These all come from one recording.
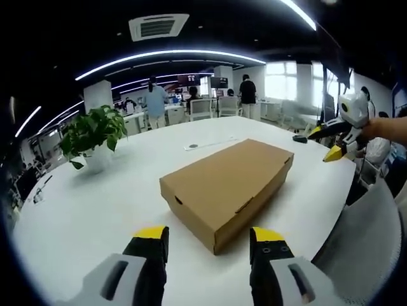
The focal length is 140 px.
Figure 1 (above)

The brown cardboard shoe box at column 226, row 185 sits 0.7 feet from the camera.
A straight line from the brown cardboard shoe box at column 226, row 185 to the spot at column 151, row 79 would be 9.7 feet long.
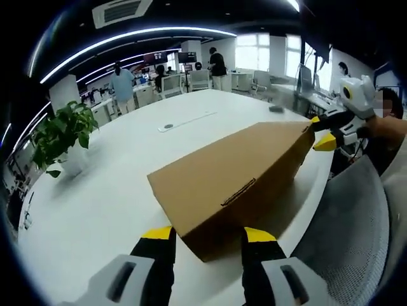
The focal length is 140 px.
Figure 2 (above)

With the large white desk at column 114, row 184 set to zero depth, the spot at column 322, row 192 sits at -0.2 feet.
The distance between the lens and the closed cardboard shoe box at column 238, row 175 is 0.4 feet.
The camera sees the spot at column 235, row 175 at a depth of 0.4 feet.
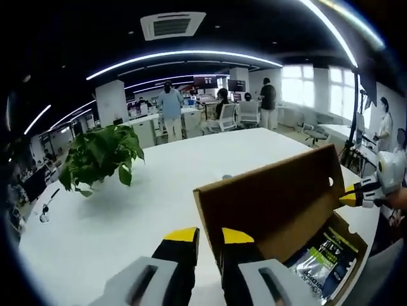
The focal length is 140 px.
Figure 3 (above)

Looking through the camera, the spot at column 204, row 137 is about 3.3 feet away.
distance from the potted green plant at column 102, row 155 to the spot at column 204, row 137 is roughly 2.5 feet
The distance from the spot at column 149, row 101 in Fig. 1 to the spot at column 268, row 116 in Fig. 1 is 12.7 feet.
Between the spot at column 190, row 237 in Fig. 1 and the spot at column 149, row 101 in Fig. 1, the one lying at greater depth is the spot at column 149, row 101 in Fig. 1.
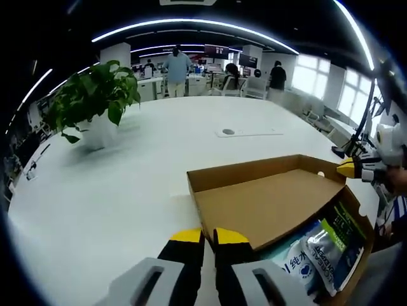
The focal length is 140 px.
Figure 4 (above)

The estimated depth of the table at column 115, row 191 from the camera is 0.8 feet.
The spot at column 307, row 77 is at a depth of 9.6 feet.
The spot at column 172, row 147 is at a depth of 1.2 feet.
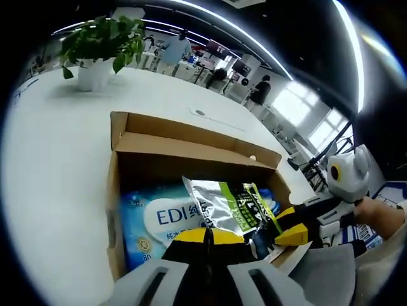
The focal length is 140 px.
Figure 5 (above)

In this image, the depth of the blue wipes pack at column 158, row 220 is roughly 0.5 feet.
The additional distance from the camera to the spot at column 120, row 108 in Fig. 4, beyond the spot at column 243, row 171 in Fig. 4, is 0.2 feet.
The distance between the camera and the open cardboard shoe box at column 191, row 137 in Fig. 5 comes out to 1.0 feet.
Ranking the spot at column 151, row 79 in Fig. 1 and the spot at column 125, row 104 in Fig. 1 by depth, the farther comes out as the spot at column 125, row 104 in Fig. 1.
